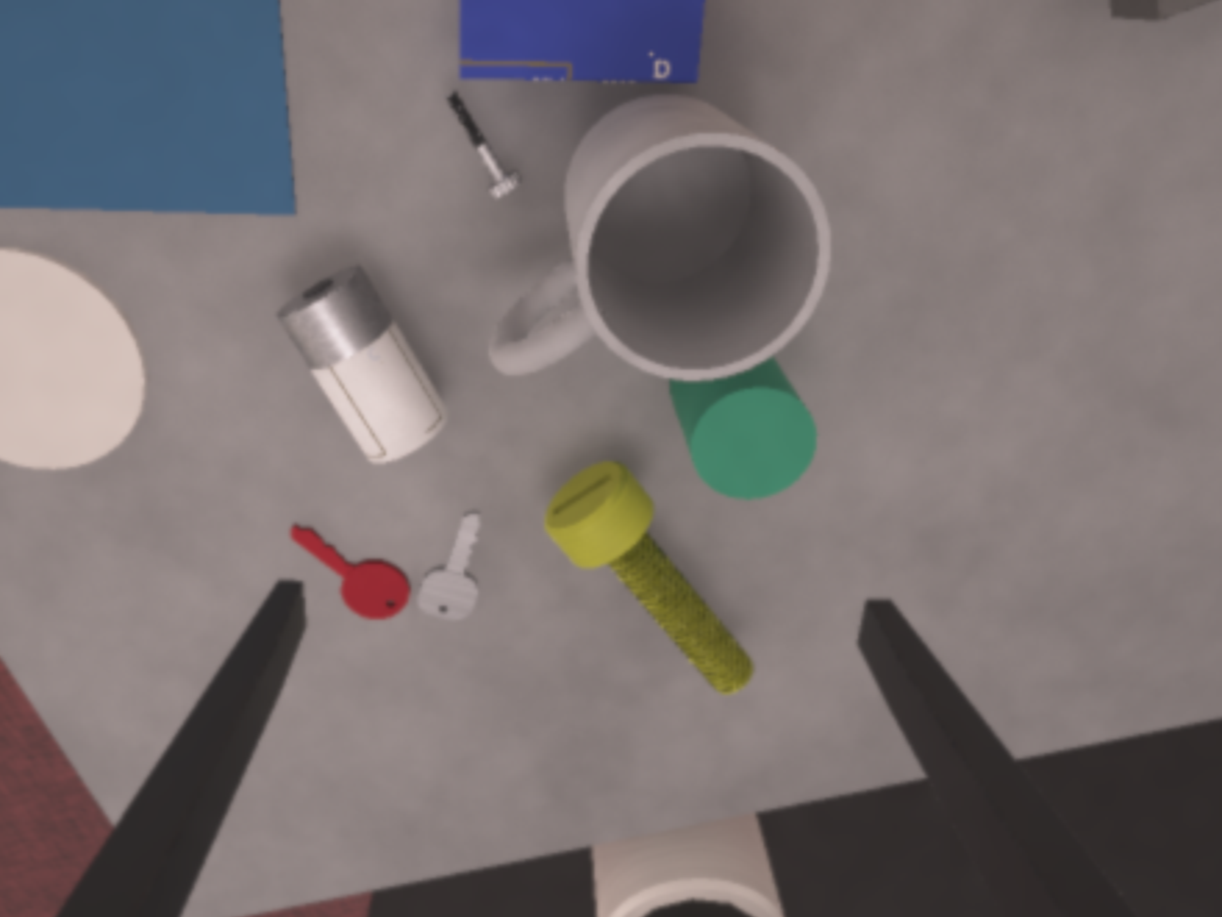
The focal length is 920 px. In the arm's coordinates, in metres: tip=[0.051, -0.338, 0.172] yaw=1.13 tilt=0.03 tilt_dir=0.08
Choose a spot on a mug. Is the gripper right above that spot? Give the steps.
Mug: pixel (676, 248)
Spot straight below the gripper: (561, 358)
Error right in the picture: about 0.042 m
Error up in the picture: about 0.015 m
Picture right, in the arm's axes = (cos(yaw), sin(yaw)) = (cos(1.13), sin(1.13)) = (0.427, 0.904)
Picture up, in the arm's axes = (-sin(yaw), cos(yaw)) = (-0.904, 0.427)
Move = error right * picture right + error up * picture up = 0.042 * (0.427, 0.904) + 0.015 * (-0.904, 0.427) = (0.004, 0.044) m
New position = tip + move = (0.051, -0.338) + (0.004, 0.044) = (0.055, -0.294) m
Distance to move = sqrt(0.004^2 + 0.044^2) = 0.044 m
Lined up (within 0.02 m)? 0.044 >= 0.02, so no
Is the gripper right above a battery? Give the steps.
Battery: pixel (365, 365)
Spot straight below the gripper: (561, 358)
Error right in the picture: about -0.063 m
Error up in the picture: about -0.020 m
Picture right, in the arm's axes = (cos(yaw), sin(yaw)) = (cos(1.13), sin(1.13)) = (0.427, 0.904)
Picture up, in the arm's axes = (-sin(yaw), cos(yaw)) = (-0.904, 0.427)
Move = error right * picture right + error up * picture up = -0.063 * (0.427, 0.904) + (-0.020) * (-0.904, 0.427) = (-0.009, -0.065) m
New position = tip + move = (0.051, -0.338) + (-0.009, -0.065) = (0.042, -0.403) m
Distance to move = sqrt((-0.009)^2 + (-0.065)^2) = 0.066 m
Lined up (within 0.02 m)? 0.066 >= 0.02, so no
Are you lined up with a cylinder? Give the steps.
Cylinder: pixel (745, 432)
Spot straight below the gripper: (561, 358)
Error right in the picture: about 0.061 m
Error up in the picture: about -0.030 m
Picture right, in the arm's axes = (cos(yaw), sin(yaw)) = (cos(1.13), sin(1.13)) = (0.427, 0.904)
Picture up, in the arm's axes = (-sin(yaw), cos(yaw)) = (-0.904, 0.427)
Move = error right * picture right + error up * picture up = 0.061 * (0.427, 0.904) + (-0.030) * (-0.904, 0.427) = (0.053, 0.042) m
New position = tip + move = (0.051, -0.338) + (0.053, 0.042) = (0.104, -0.296) m
Distance to move = sqrt(0.053^2 + 0.042^2) = 0.068 m
Lined up (within 0.02 m)? 0.068 >= 0.02, so no
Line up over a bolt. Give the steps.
Bolt: pixel (484, 148)
Spot straight below the gripper: (561, 358)
Error right in the picture: about -0.025 m
Error up in the picture: about 0.048 m
Picture right, in the arm's axes = (cos(yaw), sin(yaw)) = (cos(1.13), sin(1.13)) = (0.427, 0.904)
Picture up, in the arm's axes = (-sin(yaw), cos(yaw)) = (-0.904, 0.427)
Move = error right * picture right + error up * picture up = -0.025 * (0.427, 0.904) + 0.048 * (-0.904, 0.427) = (-0.054, -0.002) m
New position = tip + move = (0.051, -0.338) + (-0.054, -0.002) = (-0.003, -0.340) m
Distance to move = sqrt((-0.054)^2 + (-0.002)^2) = 0.054 m
Already lined up (within 0.02 m)? 0.054 >= 0.02, so no
